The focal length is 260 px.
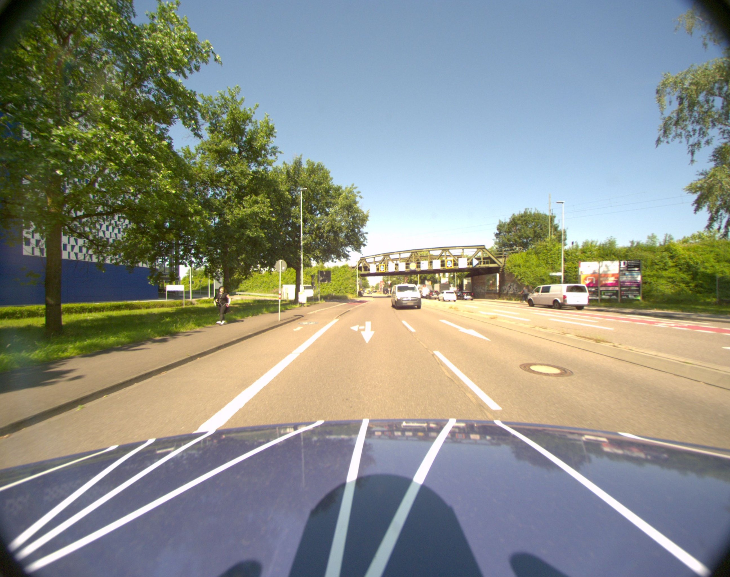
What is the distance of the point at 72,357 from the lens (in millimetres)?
5799

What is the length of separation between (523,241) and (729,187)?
43.8 metres

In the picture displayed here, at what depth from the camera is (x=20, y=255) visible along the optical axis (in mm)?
23141

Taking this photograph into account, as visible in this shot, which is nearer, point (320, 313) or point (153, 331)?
point (153, 331)

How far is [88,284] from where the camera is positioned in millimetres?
28709

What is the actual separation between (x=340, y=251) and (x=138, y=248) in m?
18.0

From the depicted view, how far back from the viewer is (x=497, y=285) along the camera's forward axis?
3791cm

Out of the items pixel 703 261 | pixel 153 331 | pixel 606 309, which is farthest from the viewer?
pixel 703 261

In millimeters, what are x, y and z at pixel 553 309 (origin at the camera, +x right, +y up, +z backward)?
(15125, -1484, -20693)

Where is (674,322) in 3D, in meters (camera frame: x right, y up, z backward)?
(15.40, -1.55, -12.82)

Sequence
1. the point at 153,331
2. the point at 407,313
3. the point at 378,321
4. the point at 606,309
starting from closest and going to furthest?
the point at 153,331
the point at 378,321
the point at 407,313
the point at 606,309

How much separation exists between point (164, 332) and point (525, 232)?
214 ft

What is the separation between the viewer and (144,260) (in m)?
14.9

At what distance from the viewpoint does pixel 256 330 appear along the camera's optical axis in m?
10.2

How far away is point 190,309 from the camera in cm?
2066

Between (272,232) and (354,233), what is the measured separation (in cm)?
803

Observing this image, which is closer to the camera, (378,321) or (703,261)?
(378,321)

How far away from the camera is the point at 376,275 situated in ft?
205

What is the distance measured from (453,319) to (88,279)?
38.9m

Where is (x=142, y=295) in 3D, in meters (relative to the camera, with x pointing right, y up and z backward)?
(-31.01, -0.54, -35.56)

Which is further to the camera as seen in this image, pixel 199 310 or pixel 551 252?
pixel 551 252

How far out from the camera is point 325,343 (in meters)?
8.03

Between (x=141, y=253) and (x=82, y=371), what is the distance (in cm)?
1233
